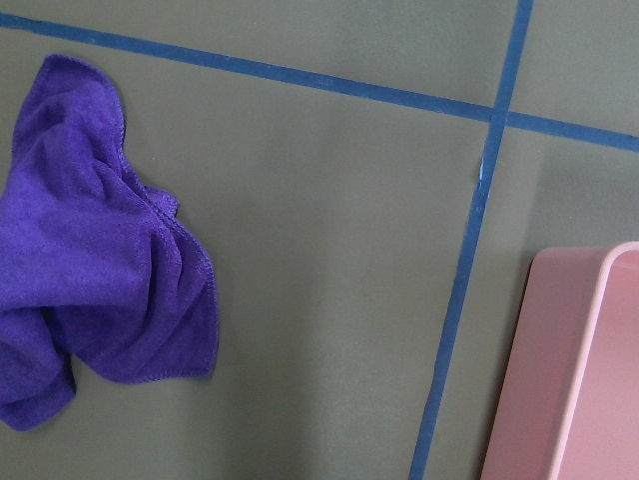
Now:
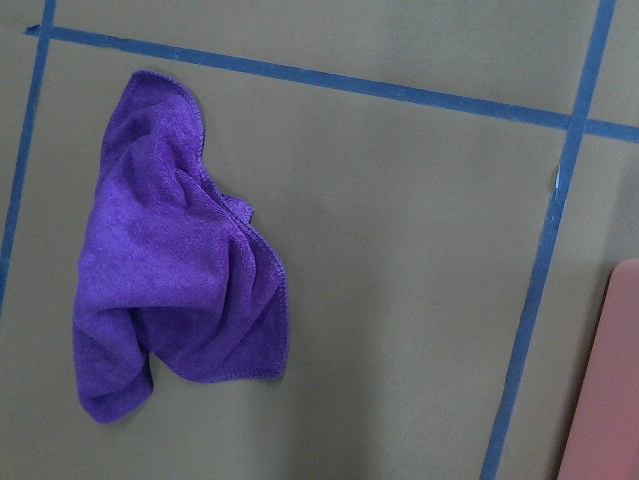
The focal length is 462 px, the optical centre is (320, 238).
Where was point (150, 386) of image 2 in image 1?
[72, 389]
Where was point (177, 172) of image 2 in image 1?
[95, 163]
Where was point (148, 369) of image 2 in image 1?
[69, 372]
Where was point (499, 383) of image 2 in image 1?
[428, 372]
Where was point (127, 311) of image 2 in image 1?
[38, 311]
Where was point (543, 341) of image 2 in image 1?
[469, 329]
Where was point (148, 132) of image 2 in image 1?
[61, 120]
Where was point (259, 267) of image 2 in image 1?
[185, 262]
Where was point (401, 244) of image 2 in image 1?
[331, 236]
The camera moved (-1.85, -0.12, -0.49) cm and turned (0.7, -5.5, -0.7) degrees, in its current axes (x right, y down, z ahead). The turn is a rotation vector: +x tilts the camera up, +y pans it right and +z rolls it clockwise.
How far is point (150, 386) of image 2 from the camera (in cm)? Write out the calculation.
In image 1: (72, 389)
Lens distortion: small
Corrected for the turn = (72, 389) rotated by (-0.7, 5.5, 0.7) degrees = (124, 386)
Shift in x = 124 - 150 = -26 px
Pixels from centre = 124 - 320 = -196 px
Depth = (focal length * move right - pixels from centre * move ahead) / shift = (462 * (-1.85) - (-196) * (-0.49)) / (-26) = (-854.7 - 96.04) / (-26) = -950.74 / (-26) = 36.6 cm
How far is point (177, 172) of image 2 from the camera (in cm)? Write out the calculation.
In image 1: (95, 163)
Lens distortion: small
Corrected for the turn = (95, 163) rotated by (-0.7, 5.5, 0.7) degrees = (149, 169)
Shift in x = 149 - 177 = -28 px
Pixels from centre = 149 - 320 = -171 px
Depth = (focal length * move right - pixels from centre * move ahead) / shift = (462 * (-1.85) - (-171) * (-0.49)) / (-28) = (-854.7 - 83.79) / (-28) = -938.49 / (-28) = 33.5 cm
